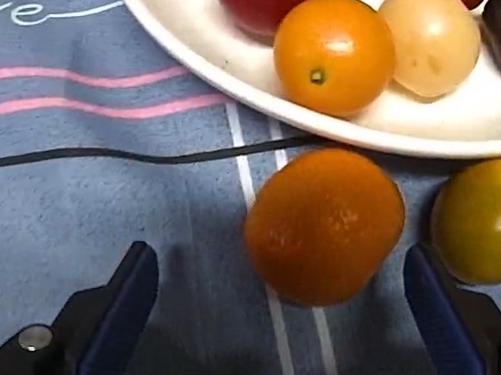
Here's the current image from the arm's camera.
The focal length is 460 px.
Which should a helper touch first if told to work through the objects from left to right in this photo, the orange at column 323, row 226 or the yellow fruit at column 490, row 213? The orange
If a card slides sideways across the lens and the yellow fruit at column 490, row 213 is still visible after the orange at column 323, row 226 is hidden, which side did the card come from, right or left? Left
